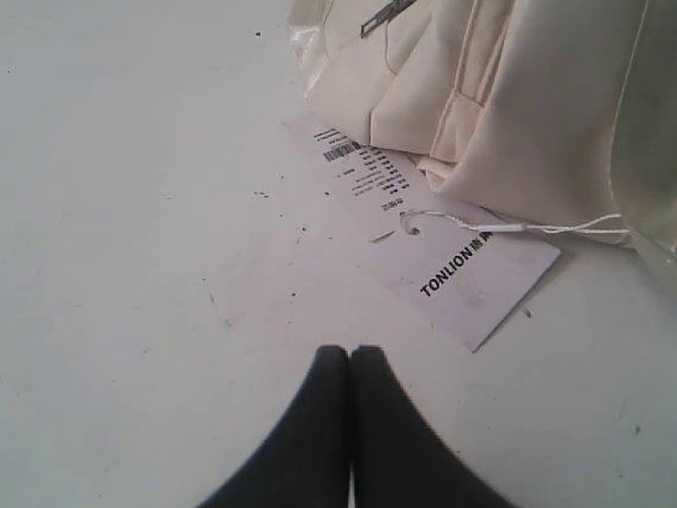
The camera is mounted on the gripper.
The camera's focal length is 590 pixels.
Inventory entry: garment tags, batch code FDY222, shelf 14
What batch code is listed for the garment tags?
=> The batch code listed is FDY222.
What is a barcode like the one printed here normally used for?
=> Scanning to identify a product
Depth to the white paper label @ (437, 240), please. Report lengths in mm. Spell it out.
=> two hundred sixty-five millimetres
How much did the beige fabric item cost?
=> I can't tell its price from the photo.
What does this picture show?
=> A beige fabric item, partly covered by clear plastic, lies on a speckled white surface with a printed TONLION tag on a white string, and dark gripper fingers are at the bottom edge.
